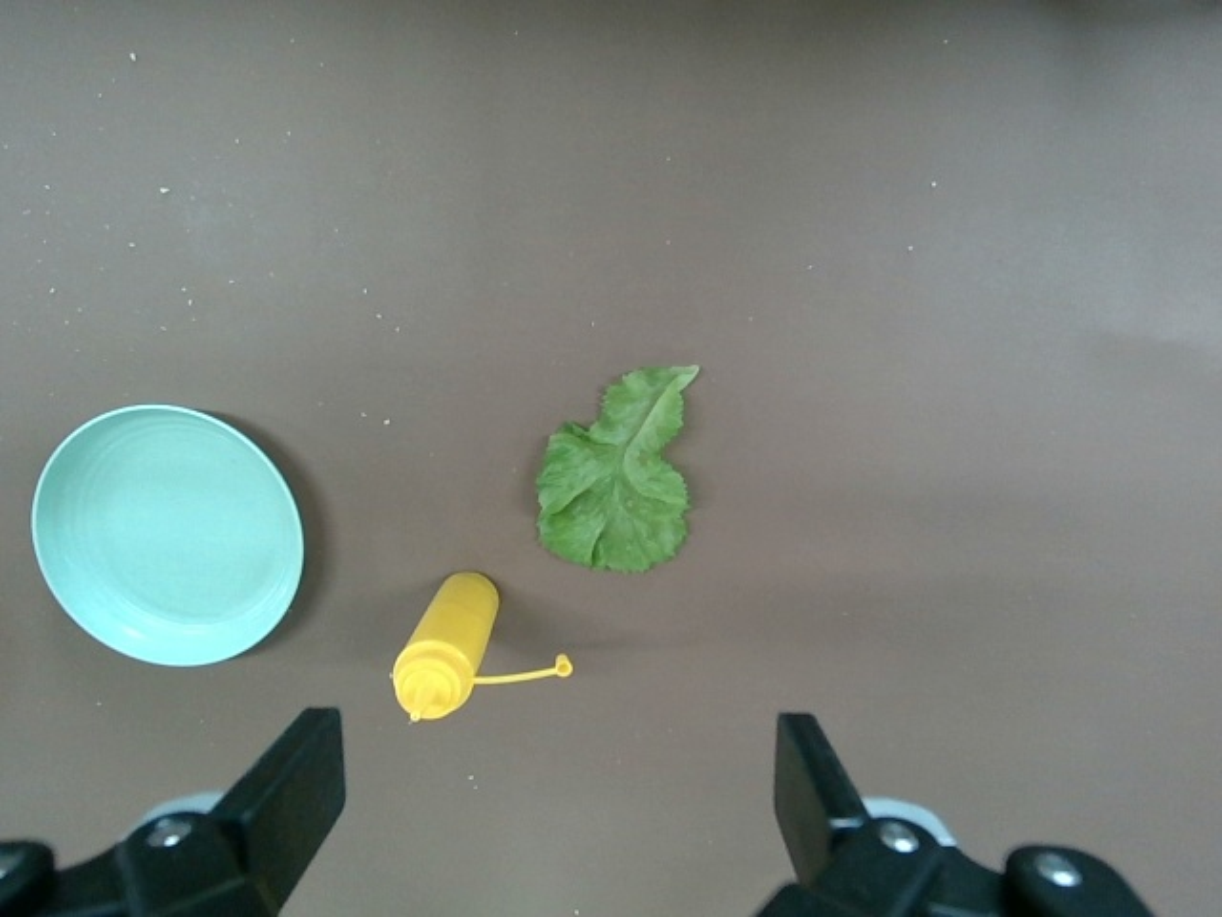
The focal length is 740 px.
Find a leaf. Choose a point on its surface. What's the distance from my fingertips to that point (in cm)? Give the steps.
Where the fingertips would meet: pixel (567, 731), depth ≈ 16.4 cm
Leaf: pixel (613, 497), depth ≈ 55.0 cm
Ahead = object depth − fingertip depth = 55.0 − 16.4 = 38.6 cm
Right of the fingertips ≈ 0.9 cm
Down from the fingertips ≈ -3.3 cm
Distance = √(ahead² + right² + down²) = √(38.6² + 0.9² + (-3.3)²) = 38.8 cm
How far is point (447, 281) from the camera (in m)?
0.53
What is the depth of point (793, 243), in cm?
52.6
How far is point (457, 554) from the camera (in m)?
0.57
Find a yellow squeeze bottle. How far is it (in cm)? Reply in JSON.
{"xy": [434, 677], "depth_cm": 42.3}
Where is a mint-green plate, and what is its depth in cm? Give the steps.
Pixel: (167, 524)
Opposite edges: (69, 437), (266, 634)
Size in pixels = √((266 − 69)² + (634 − 437)²) = 279 px
Actual size ≈ 19.8 cm
Distance = focal length × actual size ÷ size in pixels = 740 × 19.8 ÷ 279 = 52.5 cm
